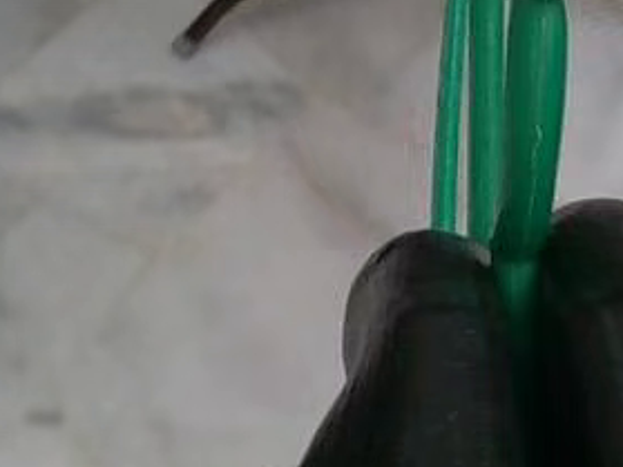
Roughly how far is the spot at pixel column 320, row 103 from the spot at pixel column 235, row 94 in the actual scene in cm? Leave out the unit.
9.7

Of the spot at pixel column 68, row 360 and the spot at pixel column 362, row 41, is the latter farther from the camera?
Yes

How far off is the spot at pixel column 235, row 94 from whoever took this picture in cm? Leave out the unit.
102.9

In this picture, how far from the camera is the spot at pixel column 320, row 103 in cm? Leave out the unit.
100.6

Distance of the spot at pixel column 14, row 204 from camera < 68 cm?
No

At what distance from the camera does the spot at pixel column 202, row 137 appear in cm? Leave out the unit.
100.3

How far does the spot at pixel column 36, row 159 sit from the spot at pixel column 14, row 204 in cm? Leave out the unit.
5.8

